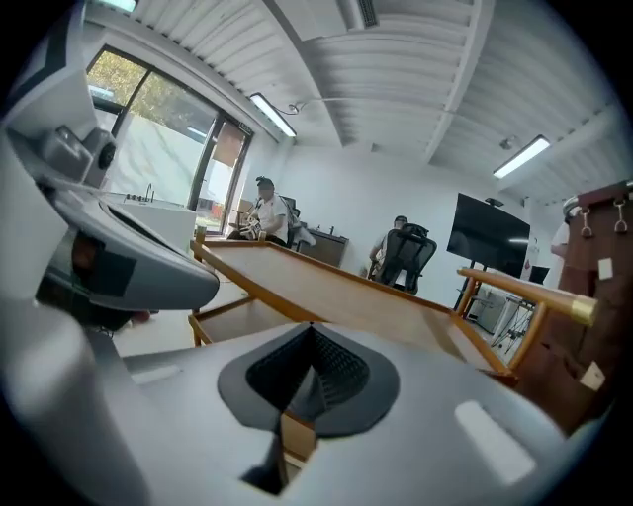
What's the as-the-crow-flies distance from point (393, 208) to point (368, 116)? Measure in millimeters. 1689
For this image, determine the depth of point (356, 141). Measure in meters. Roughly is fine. 2.71
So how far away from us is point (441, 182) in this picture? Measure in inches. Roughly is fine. 85
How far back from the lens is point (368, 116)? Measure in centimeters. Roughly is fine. 190
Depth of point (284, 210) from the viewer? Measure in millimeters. 1602
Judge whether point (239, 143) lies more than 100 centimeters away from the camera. yes
